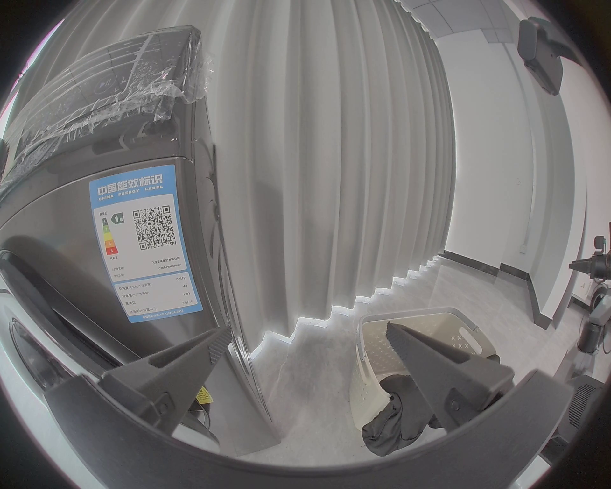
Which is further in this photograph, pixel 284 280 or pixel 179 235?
pixel 284 280

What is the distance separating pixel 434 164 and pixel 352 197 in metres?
0.96

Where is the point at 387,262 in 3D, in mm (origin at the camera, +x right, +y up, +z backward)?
(558, -121, -1055)

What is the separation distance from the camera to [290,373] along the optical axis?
581 millimetres

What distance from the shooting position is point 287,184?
1.793ft

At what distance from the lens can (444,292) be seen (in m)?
1.03

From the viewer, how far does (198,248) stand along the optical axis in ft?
0.35

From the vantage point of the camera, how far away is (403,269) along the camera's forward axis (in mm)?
1205

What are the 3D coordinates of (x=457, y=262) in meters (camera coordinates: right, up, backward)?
(1.790, -0.218, -1.516)

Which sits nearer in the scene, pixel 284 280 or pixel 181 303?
pixel 181 303

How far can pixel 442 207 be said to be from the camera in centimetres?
132.8

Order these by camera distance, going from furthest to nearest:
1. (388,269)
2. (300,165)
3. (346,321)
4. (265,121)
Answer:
(388,269) > (346,321) > (300,165) > (265,121)

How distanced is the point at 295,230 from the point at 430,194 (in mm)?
1198

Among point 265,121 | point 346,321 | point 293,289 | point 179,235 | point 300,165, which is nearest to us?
point 179,235

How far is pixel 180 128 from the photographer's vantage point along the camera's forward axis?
0.255 ft

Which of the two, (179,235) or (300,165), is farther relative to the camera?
(300,165)

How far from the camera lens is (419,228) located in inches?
46.83

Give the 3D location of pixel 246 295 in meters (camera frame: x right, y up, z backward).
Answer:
(-0.225, -0.197, -0.597)

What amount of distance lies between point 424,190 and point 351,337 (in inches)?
46.90

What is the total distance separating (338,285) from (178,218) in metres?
0.88

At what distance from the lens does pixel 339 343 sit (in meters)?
0.73

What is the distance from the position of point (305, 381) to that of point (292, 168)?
0.83 metres

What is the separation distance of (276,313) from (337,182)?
0.64 metres
